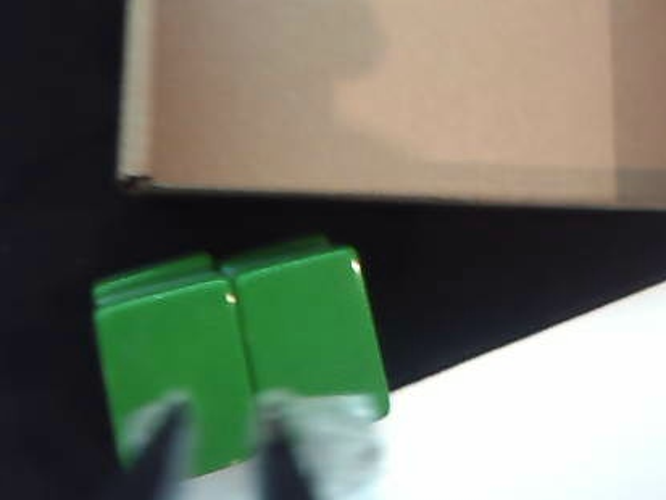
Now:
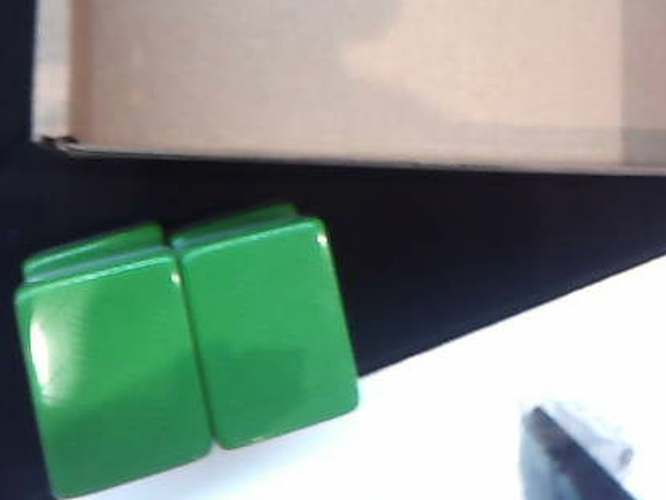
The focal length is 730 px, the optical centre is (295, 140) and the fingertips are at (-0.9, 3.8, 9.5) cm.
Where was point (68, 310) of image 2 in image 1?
[140, 326]
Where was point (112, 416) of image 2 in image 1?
[177, 419]
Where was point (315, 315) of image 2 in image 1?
[350, 332]
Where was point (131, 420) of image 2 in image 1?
[193, 423]
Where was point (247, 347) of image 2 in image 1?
[292, 361]
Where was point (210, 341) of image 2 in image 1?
[260, 355]
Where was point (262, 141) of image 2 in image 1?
[295, 179]
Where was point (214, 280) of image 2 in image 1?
[262, 301]
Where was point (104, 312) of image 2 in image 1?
[170, 328]
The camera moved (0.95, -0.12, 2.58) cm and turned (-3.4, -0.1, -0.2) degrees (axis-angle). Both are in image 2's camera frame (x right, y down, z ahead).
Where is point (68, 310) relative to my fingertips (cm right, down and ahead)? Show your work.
Match in image 1: (140, 326)
Lens distortion: small
Corrected for the turn = (140, 326) rotated by (3.4, 0.1, 0.2) degrees = (143, 280)
Shift in x = 143 - 68 = 75 px
Pixels from centre = 143 - 295 = -152 px
Depth = (focal length * move right - pixels from centre * move ahead) / shift = (730 * 0.95 - (-152) * 2.58) / 75 = (693.5 - (-392.16)) / 75 = 1085.66 / 75 = 14.5 cm
Right of the camera = (x - centre x) * depth / focal length = (68 - 295) * 14.5 / 730 = -4.5 cm
Down from the camera = (y - centre y) * depth / focal length = (310 - 140) * 14.5 / 730 = 3.4 cm
Offset = (right, down, depth) - fingertips = (-4.5, 3.4, 14.5) - (-0.9, 3.8, 9.5) = (-3.6, -0.4, 5.0) cm
Between the fingers? no
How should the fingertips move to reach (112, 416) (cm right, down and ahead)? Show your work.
Match in image 1: (177, 419)
Lens distortion: small
Corrected for the turn = (177, 419) rotated by (3.4, 0.1, 0.2) degrees = (180, 370)
Shift in x = 180 - 112 = 68 px
Pixels from centre = 180 - 295 = -115 px
Depth = (focal length * move right - pixels from centre * move ahead) / shift = (730 * 0.95 - (-115) * 2.58) / 68 = (693.5 - (-296.7)) / 68 = 990.2 / 68 = 14.6 cm
Right of the camera = (x - centre x) * depth / focal length = (112 - 295) * 14.6 / 730 = -3.7 cm
Down from the camera = (y - centre y) * depth / focal length = (416 - 140) * 14.6 / 730 = 5.5 cm
Offset = (right, down, depth) - fingertips = (-3.7, 5.5, 14.6) - (-0.9, 3.8, 9.5) = (-2.8, 1.7, 5.1) cm
Between the fingers? no
